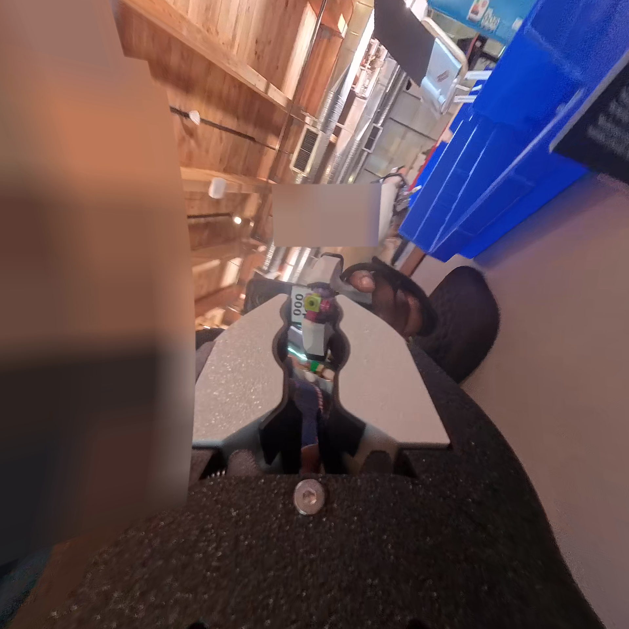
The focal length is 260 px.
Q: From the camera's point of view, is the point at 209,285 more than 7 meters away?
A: No
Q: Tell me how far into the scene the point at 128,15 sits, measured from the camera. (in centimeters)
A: 204.9 centimeters
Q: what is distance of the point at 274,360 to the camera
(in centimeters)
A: 8.7 centimeters
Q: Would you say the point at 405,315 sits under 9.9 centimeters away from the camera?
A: No
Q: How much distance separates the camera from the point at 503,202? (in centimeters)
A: 24.5 centimeters
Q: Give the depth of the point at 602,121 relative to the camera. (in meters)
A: 0.077 meters
